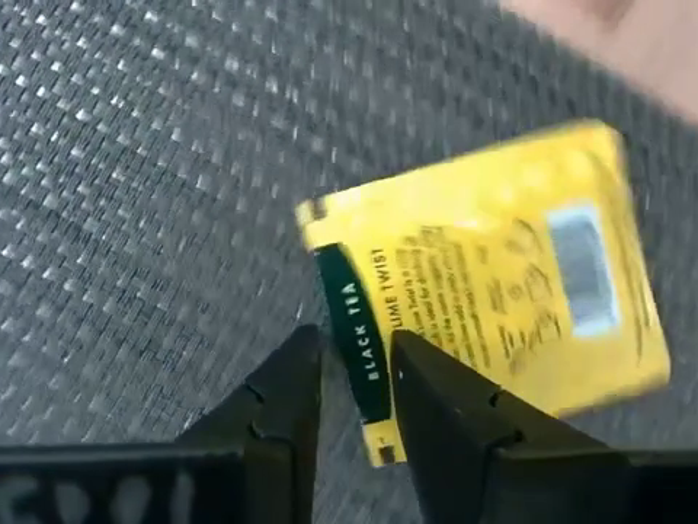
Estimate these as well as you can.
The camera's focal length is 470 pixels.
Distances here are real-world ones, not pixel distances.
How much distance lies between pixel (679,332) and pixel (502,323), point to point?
Approx. 5.1 cm

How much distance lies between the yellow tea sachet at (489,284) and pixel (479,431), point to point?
Approx. 4.8 cm

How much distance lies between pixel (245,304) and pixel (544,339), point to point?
Approx. 6.9 cm

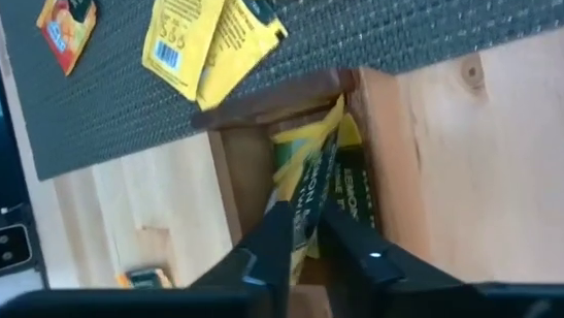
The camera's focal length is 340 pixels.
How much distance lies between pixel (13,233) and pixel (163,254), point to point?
Approx. 22.1 cm

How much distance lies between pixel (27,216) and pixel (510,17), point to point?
Approx. 46.6 cm

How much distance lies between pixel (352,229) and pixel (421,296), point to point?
Approx. 3.3 cm

